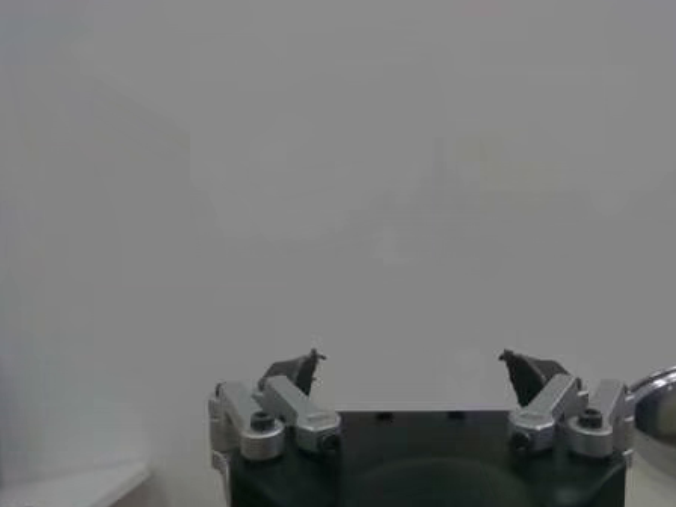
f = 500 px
1. Along the viewing direction, how far away is the point at (629, 230)? Use a full sentence.
The distance between the camera and the point at (629, 230) comes out to 23.7 inches.
2. Please tell me the depth of the point at (237, 365) as seen from the camera. Use a full sentence.
In camera coordinates, the point at (237, 365) has a depth of 27.8 inches.
3. Tell me the distance from the viewpoint to the point at (344, 254). Use a full sentence.
The camera is separated from the point at (344, 254) by 26.4 inches.
4. What is the direct line distance between the point at (70, 231) and the point at (344, 254)? Use a full sentence.
Measured point to point, the point at (70, 231) and the point at (344, 254) are 15.5 inches apart.
